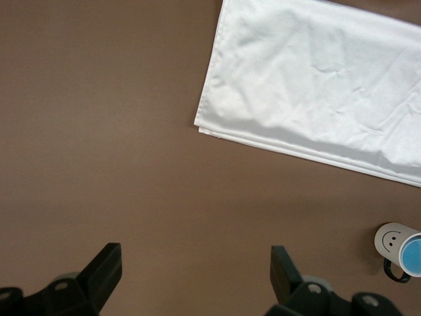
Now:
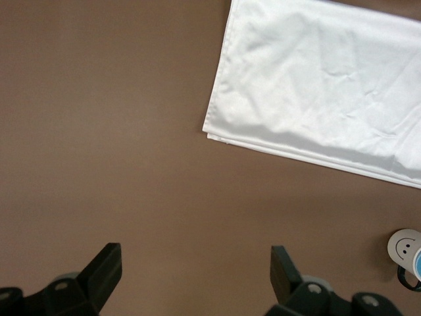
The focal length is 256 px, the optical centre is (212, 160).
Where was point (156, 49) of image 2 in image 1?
[148, 41]
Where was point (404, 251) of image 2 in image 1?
[390, 244]
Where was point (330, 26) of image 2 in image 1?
[320, 24]
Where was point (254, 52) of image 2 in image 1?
[245, 48]
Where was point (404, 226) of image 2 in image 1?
[390, 220]
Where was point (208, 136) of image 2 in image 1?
[200, 130]
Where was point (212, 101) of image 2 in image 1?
[204, 95]
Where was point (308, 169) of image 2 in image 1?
[299, 164]
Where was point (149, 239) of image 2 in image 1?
[139, 234]
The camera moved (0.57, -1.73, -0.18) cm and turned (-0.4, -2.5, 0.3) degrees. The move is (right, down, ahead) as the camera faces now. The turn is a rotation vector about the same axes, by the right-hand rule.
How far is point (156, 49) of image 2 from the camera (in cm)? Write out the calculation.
Same point in image 1: (148, 41)
Lens distortion: small
Without the rotation = (148, 41) rotated by (0.4, 2.5, -0.3) degrees = (159, 40)
Shift in y = 40 - 49 = -9 px, too small to triangulate
Estimated depth ~ 56.2 cm
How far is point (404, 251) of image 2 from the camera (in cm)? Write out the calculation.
Same point in image 1: (390, 244)
Lens distortion: small
Without the rotation = (390, 244) rotated by (0.4, 2.5, -0.3) degrees = (407, 244)
Shift in y = 244 - 251 = -7 px, too small to triangulate
Estimated depth ~ 54.1 cm
